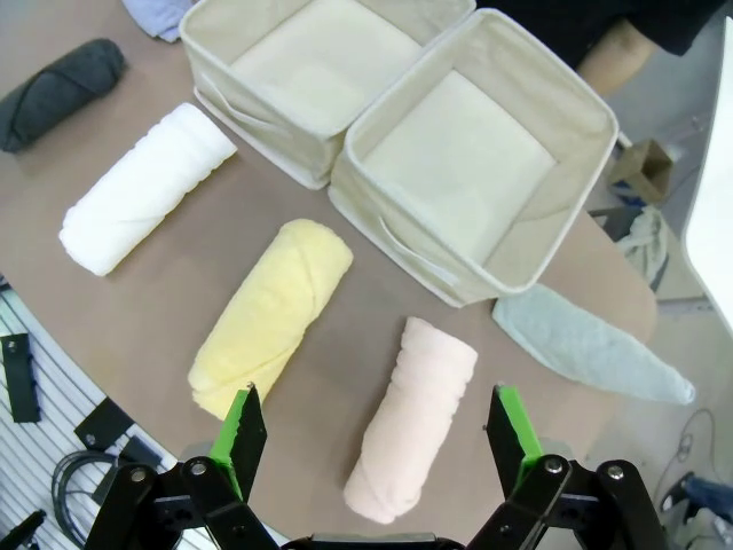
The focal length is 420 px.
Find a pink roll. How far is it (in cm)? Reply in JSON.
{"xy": [411, 418], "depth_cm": 41.1}
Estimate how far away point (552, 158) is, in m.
0.54
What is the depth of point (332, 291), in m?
0.43
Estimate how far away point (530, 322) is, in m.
0.47
